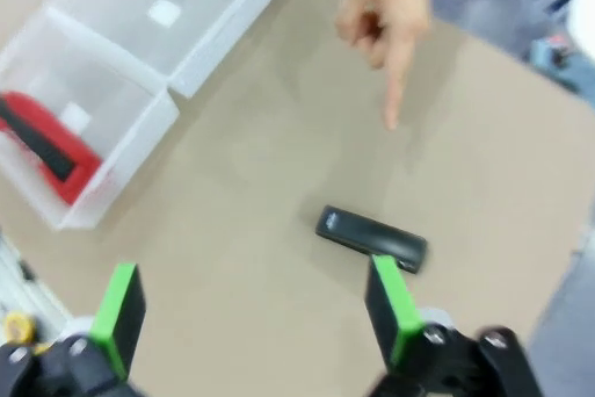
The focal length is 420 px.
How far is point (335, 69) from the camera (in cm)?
51.2
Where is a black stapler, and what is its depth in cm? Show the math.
Pixel: (369, 237)
Opposite edges: (366, 254), (379, 221)
Size in pixels = sqrt((379 - 366)^2 + (254 - 221)^2) = 35 px
True size ≈ 3.4 cm
Distance = focal length * true size / size in pixels = 420 * 3.4 / 35 = 40.8 cm
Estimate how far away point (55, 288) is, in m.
0.500
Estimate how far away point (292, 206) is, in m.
0.468
